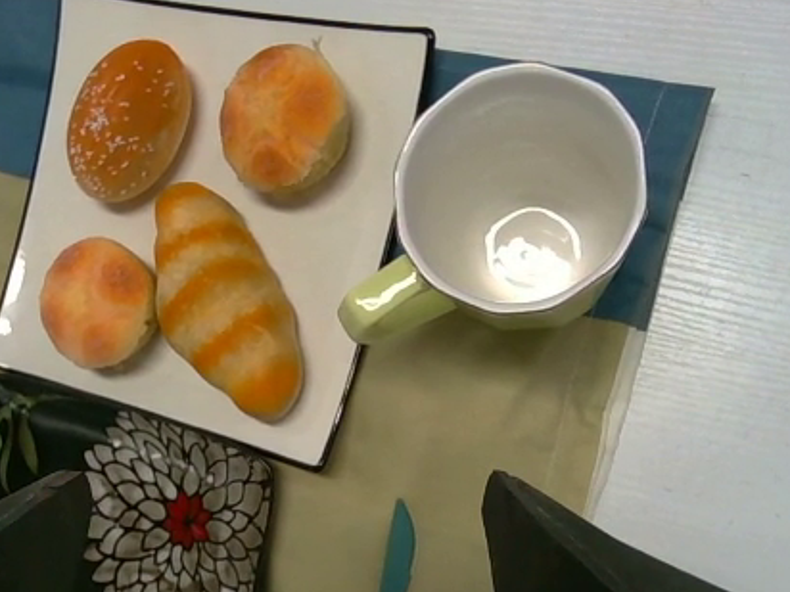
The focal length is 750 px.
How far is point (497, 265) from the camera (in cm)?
34.4
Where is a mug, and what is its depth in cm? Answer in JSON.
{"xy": [518, 177], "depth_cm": 31.1}
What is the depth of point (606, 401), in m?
0.336
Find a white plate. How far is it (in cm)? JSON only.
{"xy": [326, 242], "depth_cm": 37.1}
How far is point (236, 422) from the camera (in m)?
0.379
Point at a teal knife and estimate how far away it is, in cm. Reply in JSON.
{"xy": [399, 554], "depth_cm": 36.5}
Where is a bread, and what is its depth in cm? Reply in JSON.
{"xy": [135, 100], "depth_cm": 36.3}
